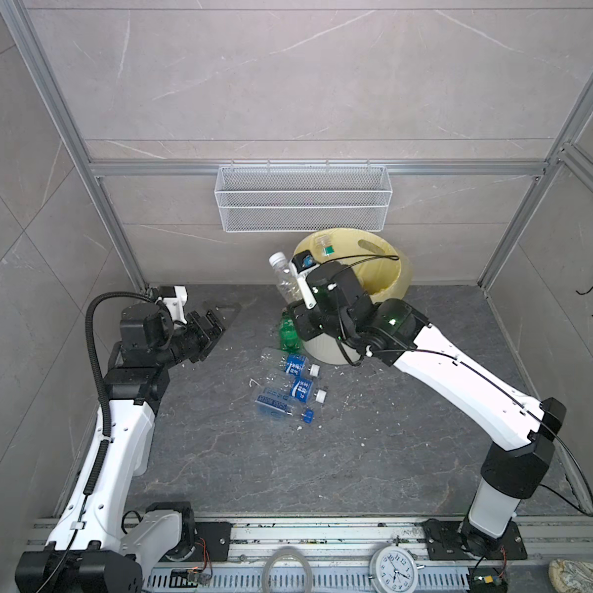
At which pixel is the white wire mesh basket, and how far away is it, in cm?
(238, 200), 90.8 cm
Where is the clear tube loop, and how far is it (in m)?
(279, 550), 0.760 m
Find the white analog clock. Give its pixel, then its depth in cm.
(394, 568), 68.7 cm
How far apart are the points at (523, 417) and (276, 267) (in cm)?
47.4
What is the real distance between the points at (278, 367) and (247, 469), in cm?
26.3
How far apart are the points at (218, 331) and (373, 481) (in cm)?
51.5
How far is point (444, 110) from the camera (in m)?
0.846
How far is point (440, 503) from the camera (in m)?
0.804
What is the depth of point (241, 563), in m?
0.728
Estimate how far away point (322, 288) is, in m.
0.503
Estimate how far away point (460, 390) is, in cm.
46.2
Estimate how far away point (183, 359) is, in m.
0.630
